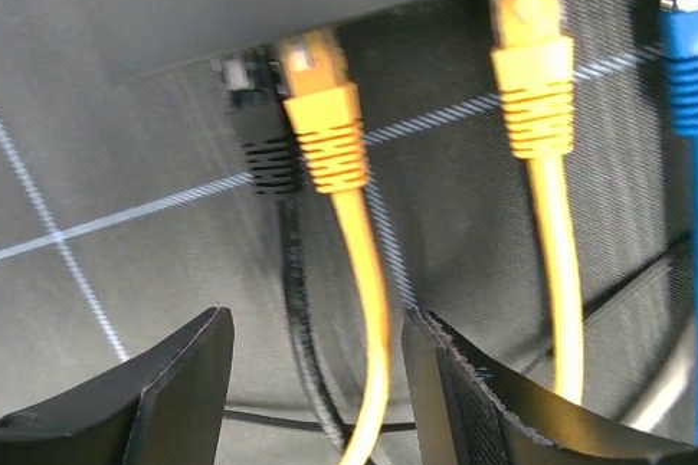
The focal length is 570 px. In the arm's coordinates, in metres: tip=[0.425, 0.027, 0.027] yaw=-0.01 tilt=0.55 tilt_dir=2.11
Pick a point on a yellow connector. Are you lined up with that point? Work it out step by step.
Yellow connector: pixel (531, 59)
Going straight down, the gripper lands at: (330, 301)
Gap right in the picture ≈ 0.044 m
Gap up in the picture ≈ 0.068 m
Picture right, in the arm's axes = (cos(yaw), sin(yaw)) = (cos(-0.01), sin(-0.01)) = (1.000, -0.010)
Picture up, in the arm's axes = (-sin(yaw), cos(yaw)) = (0.010, 1.000)
Move = gap right × picture right + gap up × picture up = 0.044 × (1.000, -0.010) + 0.068 × (0.010, 1.000) = (0.045, 0.068) m
Target = tip + move = (0.425, 0.027) + (0.045, 0.068) = (0.470, 0.095) m
Length of the move = √(0.045² + 0.068²) = 0.082 m
Lined up (within 0.02 m)? 0.082 ≥ 0.02, so no
